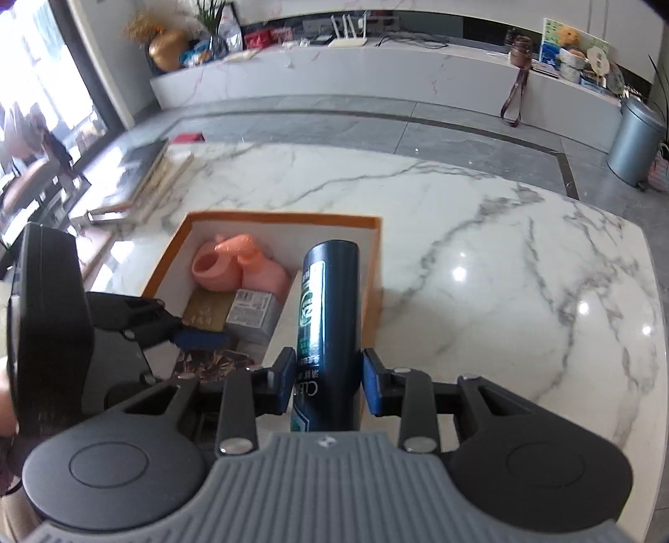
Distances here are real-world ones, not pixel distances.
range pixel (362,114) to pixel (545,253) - 132.5 centimetres
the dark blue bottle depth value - 13.8 centimetres
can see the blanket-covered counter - no
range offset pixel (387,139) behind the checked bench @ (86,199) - no checked bench in view
